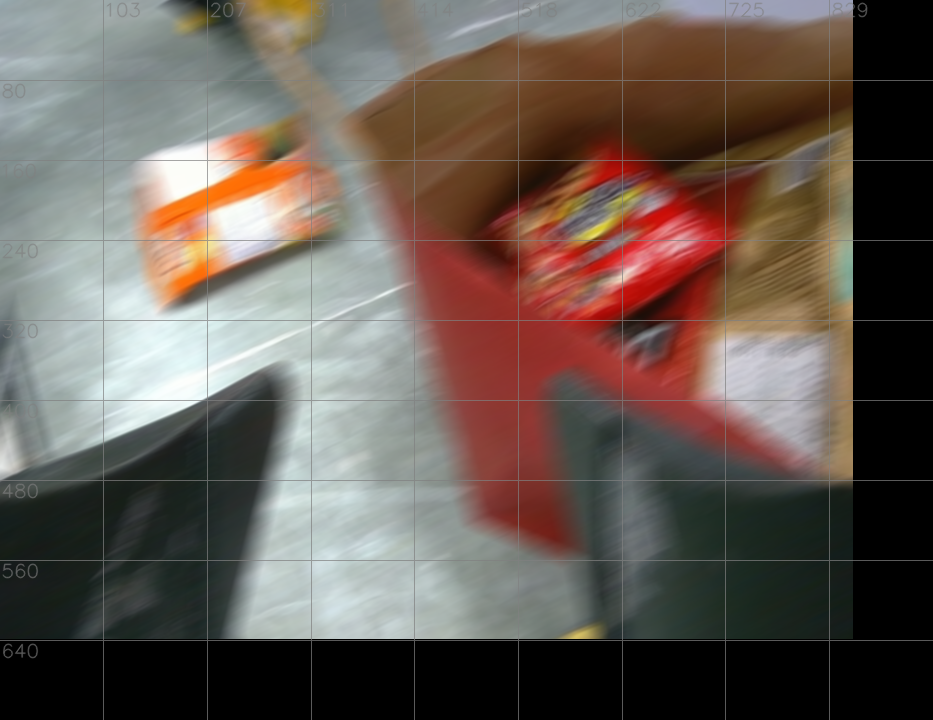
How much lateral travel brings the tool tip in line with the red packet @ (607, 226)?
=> right by 10 cm
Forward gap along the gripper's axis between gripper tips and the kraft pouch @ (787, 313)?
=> 8 cm
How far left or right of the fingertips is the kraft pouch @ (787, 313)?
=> right by 17 cm
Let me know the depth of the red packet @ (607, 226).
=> 30 cm
